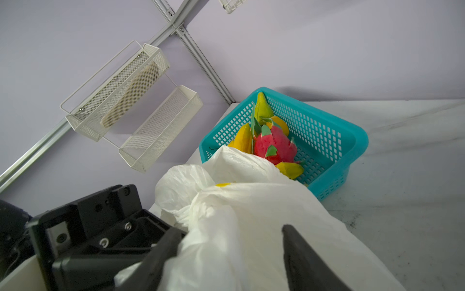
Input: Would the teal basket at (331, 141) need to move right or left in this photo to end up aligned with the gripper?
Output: Left.
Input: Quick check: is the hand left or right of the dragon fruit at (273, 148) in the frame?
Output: Left.
